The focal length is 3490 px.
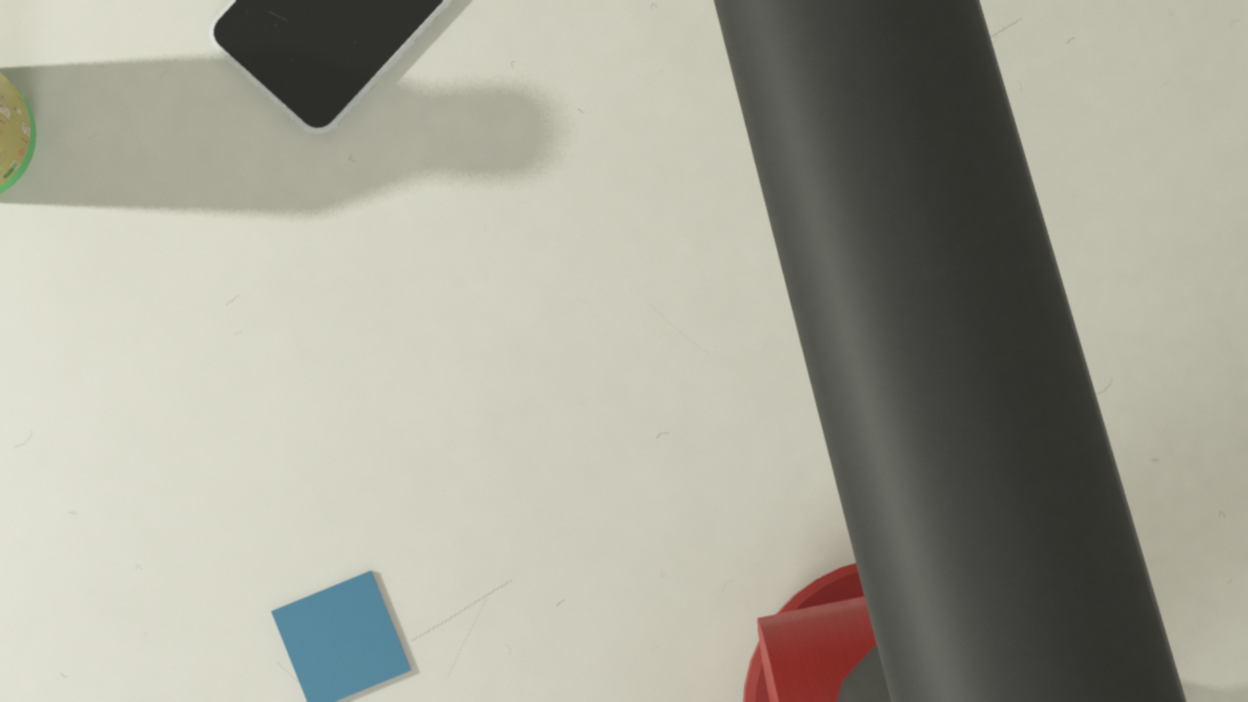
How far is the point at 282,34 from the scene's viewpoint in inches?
58.96

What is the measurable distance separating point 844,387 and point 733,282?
1.826 feet

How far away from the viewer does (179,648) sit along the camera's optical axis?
4.867 ft

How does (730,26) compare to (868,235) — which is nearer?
(868,235)

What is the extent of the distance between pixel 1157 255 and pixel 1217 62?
88 millimetres

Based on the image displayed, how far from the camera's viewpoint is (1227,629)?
1484 millimetres

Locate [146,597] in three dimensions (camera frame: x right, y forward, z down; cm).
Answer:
(-20.3, 148.5, 10.5)

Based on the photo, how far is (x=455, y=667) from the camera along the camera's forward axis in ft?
4.86

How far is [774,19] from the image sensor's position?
98.6 centimetres

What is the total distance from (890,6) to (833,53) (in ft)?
0.07

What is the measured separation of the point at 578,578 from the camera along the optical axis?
1486 mm

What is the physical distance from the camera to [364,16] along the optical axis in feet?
4.92

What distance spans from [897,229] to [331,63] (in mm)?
595

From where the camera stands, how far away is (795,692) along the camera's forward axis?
4.377 ft

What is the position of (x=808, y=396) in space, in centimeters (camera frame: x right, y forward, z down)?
(7.9, 149.2, 1.9)

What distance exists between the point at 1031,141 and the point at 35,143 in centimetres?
42.8

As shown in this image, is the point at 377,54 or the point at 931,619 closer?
the point at 931,619

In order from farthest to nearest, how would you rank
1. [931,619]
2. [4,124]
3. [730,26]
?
1. [4,124]
2. [730,26]
3. [931,619]

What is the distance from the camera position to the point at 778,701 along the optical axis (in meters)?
1.33

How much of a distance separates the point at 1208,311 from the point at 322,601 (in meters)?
0.40

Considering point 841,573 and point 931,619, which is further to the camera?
point 841,573

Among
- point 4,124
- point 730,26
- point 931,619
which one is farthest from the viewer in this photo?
point 4,124

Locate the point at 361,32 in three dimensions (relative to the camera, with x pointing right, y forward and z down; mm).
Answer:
(-113, 1498, -137)
